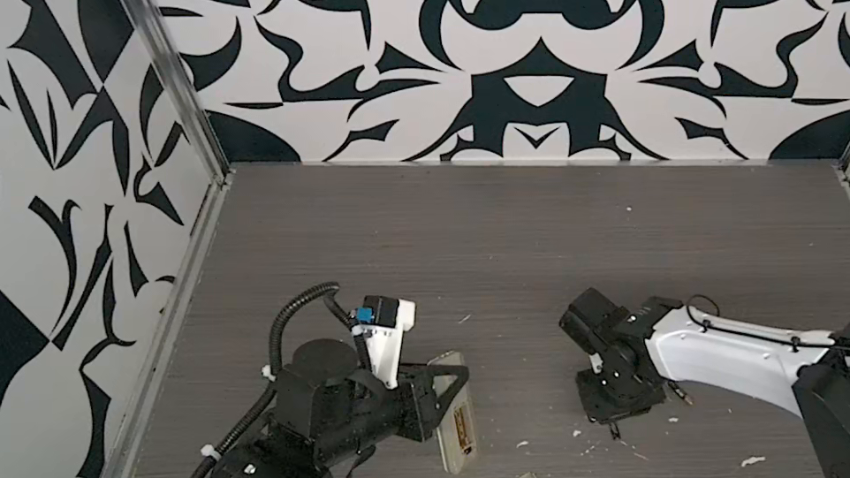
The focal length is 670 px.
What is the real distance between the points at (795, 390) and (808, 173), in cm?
84.4
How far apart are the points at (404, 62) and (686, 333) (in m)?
0.696
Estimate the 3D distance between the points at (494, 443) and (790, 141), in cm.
78.5
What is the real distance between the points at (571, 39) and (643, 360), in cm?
59.8
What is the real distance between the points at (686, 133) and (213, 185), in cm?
88.9
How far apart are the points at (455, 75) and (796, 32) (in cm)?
55.5
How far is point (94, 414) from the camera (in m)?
0.915
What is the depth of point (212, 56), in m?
1.090
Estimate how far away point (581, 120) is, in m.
1.200
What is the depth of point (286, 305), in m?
0.539
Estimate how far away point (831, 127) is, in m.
1.220
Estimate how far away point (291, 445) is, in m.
0.586
